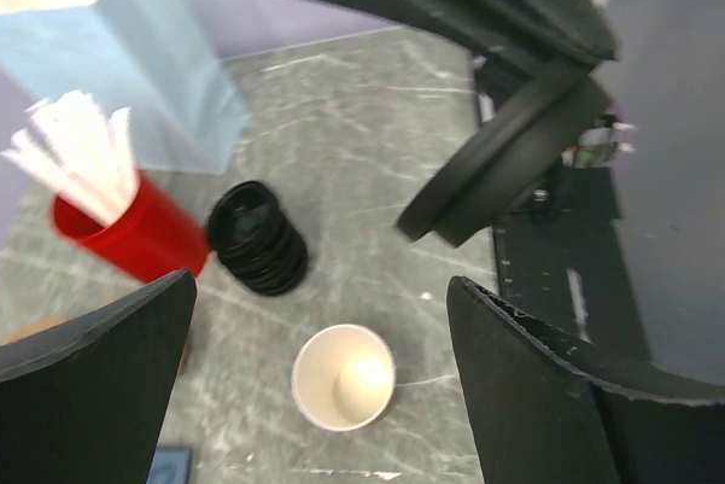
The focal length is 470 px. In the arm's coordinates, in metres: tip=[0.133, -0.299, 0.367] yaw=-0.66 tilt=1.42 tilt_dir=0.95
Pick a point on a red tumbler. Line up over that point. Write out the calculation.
Red tumbler: pixel (155, 239)
Going straight down, the gripper lands at: (430, 434)
Offset right in the picture ≈ -0.270 m
Offset up in the picture ≈ 0.189 m
Picture right, in the arm's axes = (cos(yaw), sin(yaw)) = (cos(-0.66), sin(-0.66)) = (0.790, -0.613)
Picture up, in the arm's axes = (-sin(yaw), cos(yaw)) = (0.613, 0.790)
Move = offset right × picture right + offset up × picture up = -0.270 × (0.790, -0.613) + 0.189 × (0.613, 0.790) = (-0.097, 0.315) m
Target = tip + move = (0.133, -0.299) + (-0.097, 0.315) = (0.036, 0.016) m
Length of the move = √((-0.097)² + 0.315²) = 0.330 m
Already lined up (within 0.02 m)? 0.330 ≥ 0.02, so no
